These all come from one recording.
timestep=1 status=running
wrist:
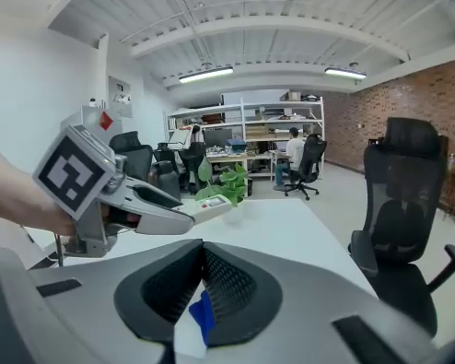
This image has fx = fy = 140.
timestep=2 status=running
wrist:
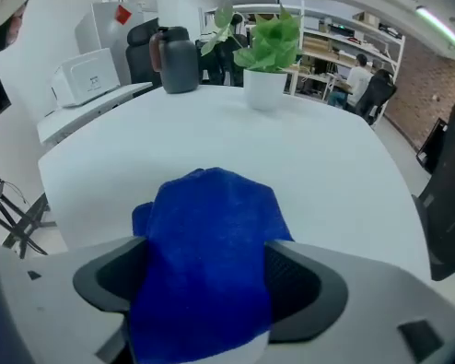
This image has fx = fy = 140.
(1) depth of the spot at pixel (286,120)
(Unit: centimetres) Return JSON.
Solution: {"value_cm": 27}
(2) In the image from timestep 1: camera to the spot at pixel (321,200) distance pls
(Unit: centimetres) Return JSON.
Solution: {"value_cm": 224}
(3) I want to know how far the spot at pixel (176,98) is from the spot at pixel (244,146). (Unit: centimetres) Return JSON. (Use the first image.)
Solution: {"value_cm": 265}
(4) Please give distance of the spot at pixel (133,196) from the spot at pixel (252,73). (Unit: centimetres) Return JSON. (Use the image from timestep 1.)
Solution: {"value_cm": 411}
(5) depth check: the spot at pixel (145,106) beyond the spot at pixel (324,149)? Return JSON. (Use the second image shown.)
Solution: {"value": true}
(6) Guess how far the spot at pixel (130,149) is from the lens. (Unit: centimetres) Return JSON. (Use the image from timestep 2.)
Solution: {"value_cm": 19}
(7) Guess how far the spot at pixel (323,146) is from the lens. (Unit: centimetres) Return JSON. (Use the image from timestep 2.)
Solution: {"value_cm": 21}
